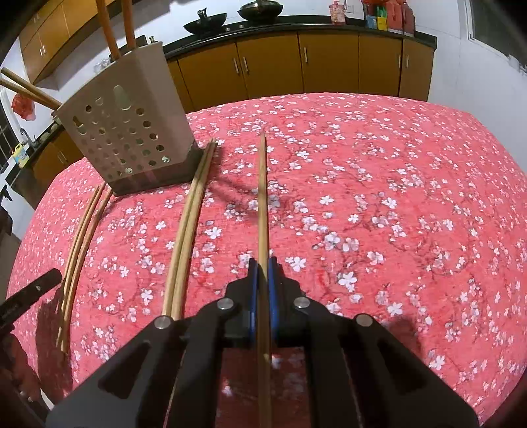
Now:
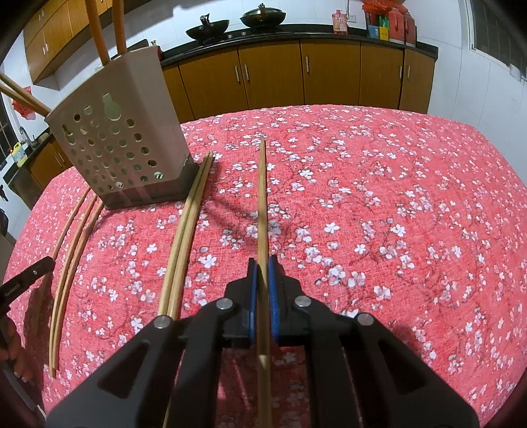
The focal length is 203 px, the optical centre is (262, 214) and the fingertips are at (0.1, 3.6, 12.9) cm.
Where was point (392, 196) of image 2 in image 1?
[384, 173]
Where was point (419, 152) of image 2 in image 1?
[412, 135]
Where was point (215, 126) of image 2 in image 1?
[217, 115]
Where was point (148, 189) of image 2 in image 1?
[156, 172]
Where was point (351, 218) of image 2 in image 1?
[344, 191]
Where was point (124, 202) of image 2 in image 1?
[132, 187]
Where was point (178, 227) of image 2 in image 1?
[184, 205]
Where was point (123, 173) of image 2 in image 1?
[133, 159]
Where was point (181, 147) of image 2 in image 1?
[187, 133]
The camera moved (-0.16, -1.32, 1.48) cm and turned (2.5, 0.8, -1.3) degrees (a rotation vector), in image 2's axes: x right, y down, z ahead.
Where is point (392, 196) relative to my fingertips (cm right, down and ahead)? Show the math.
Same point in image 1: (384, 173)
Lens distortion: too large to triangulate
Estimated depth ≈ 15.4 cm
Right of the camera ≈ 11.6 cm
Down from the camera ≈ -1.7 cm
Offset = (right, down, depth) − fingertips = (11.6, -1.7, 15.4) − (0.1, 3.6, 12.9) = (11.5, -5.3, 2.5) cm
Would closing now pinch that exact spot? no
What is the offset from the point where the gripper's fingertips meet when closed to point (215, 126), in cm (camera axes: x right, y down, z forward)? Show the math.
Same point in image 1: (217, 115)
Lens distortion: too large to triangulate
Estimated depth ≈ 28.0 cm
Right of the camera ≈ -7.1 cm
Down from the camera ≈ -13.3 cm
Offset = (right, down, depth) − fingertips = (-7.1, -13.3, 28.0) − (0.1, 3.6, 12.9) = (-7.2, -16.9, 15.1) cm
Would closing now pinch that exact spot? no
